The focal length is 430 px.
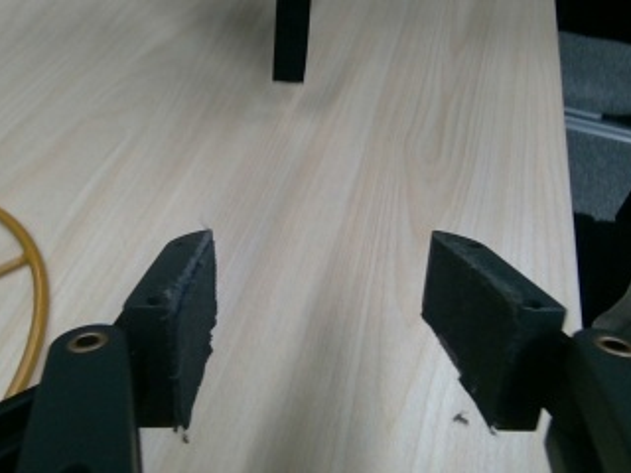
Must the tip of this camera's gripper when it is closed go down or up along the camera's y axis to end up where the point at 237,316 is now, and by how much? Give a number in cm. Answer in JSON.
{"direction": "down", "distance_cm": 2.5}

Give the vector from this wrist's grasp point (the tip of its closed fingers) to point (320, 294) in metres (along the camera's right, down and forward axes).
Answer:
(0.001, 0.017, 0.066)

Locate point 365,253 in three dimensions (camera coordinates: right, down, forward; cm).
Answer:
(2.2, 0.7, 19.4)

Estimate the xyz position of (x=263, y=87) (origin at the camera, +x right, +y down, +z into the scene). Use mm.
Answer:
(-32, -89, 254)

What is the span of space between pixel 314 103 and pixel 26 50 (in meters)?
0.188

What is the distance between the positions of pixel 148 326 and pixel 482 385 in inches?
2.44

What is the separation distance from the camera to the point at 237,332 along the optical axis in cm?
16.7

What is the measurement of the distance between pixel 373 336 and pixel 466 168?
0.359 feet

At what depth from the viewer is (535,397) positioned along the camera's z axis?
0.078m

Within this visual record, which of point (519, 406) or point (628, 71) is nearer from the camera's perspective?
point (519, 406)

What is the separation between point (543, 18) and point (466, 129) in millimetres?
150

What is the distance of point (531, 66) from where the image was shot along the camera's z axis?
28.8 cm

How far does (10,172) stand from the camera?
20.2cm

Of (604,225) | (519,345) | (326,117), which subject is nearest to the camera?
(519,345)

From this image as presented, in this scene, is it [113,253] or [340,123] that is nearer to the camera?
[113,253]

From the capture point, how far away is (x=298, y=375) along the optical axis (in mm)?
160

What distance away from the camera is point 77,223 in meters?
0.189

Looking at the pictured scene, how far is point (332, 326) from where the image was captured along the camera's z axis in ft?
0.565

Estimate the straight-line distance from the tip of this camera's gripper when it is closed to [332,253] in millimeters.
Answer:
78

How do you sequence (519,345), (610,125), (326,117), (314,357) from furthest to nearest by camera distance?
(610,125)
(326,117)
(314,357)
(519,345)

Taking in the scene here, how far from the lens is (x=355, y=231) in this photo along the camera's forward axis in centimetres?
20.0

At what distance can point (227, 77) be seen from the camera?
10.13 inches

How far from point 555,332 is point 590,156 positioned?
135.9 centimetres

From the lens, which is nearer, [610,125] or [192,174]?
[192,174]

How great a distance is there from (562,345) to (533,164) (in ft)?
0.609

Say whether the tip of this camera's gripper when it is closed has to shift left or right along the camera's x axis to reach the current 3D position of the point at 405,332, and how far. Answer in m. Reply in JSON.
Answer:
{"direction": "right", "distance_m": 0.034}

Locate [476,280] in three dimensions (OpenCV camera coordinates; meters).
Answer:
(0.031, 0.009, 0.086)
